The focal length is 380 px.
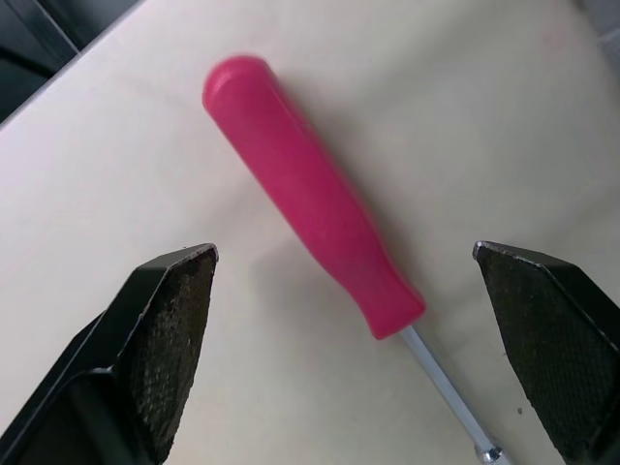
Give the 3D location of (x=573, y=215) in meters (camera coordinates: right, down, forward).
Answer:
(0.077, -0.005, 0.110)

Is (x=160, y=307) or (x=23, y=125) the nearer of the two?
(x=160, y=307)

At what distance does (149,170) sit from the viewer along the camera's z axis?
115 mm

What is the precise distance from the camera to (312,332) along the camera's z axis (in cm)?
12.1

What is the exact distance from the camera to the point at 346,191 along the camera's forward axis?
10.4 cm

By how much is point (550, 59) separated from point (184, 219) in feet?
0.373

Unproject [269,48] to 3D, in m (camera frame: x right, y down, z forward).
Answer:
(-0.011, -0.052, 0.107)

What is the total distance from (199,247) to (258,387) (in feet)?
0.185

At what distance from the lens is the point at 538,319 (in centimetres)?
7.5

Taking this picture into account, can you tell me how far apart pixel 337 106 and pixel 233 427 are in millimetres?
109

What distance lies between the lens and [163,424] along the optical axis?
0.216 feet

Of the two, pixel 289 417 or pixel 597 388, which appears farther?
pixel 289 417

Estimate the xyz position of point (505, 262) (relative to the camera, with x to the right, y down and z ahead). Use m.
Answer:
(0.045, 0.007, 0.087)

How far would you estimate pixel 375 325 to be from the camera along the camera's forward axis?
0.379ft

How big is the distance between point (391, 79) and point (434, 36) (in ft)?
0.053

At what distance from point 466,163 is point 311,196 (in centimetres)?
4.8

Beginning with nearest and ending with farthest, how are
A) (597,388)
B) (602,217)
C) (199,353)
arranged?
(597,388) → (199,353) → (602,217)

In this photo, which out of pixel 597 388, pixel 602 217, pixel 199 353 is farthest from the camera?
pixel 602 217

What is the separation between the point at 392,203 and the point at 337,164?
20mm

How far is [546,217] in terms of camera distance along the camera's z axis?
11.1 cm

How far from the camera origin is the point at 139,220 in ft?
0.391

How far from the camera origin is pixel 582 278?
0.228 feet
